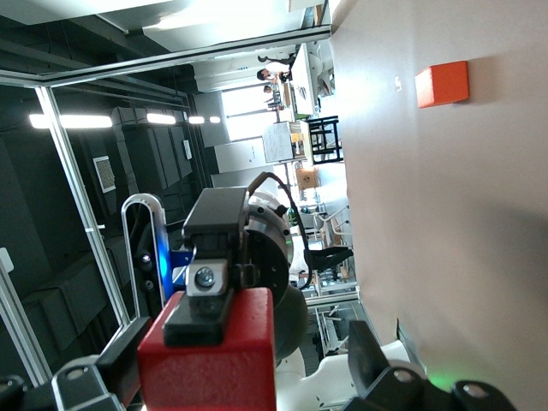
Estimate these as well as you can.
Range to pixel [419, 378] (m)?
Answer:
Maybe 0.104 m.
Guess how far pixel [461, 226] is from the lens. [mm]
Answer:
That's 516 mm.
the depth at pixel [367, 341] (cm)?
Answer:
Roughly 12.6 cm from the viewpoint.
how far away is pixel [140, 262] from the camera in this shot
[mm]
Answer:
Around 277 mm.
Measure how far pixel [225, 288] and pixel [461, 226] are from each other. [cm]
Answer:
Roughly 48.3 cm.
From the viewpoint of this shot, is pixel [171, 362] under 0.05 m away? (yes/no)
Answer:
no
